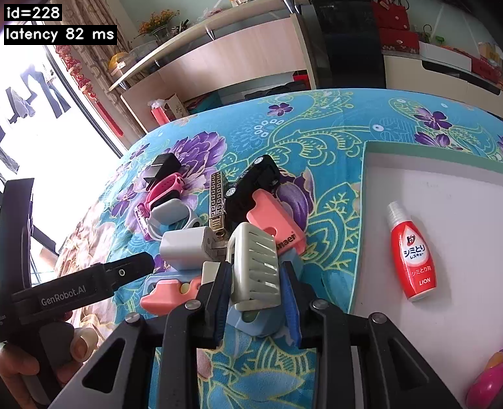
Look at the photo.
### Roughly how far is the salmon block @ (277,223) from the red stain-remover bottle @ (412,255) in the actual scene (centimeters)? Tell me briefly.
approx 10.3 cm

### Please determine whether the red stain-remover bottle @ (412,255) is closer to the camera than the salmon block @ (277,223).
yes

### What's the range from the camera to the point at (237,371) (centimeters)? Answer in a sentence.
The camera is 10.3 cm from the point at (237,371).

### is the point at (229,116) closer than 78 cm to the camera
yes

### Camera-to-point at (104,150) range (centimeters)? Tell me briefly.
Roughly 135.1 cm from the viewpoint.

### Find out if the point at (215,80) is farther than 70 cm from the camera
yes

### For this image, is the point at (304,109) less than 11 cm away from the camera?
no

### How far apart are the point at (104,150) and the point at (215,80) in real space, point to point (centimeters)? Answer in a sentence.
I get 110.9 cm.

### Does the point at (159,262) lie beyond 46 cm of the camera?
no

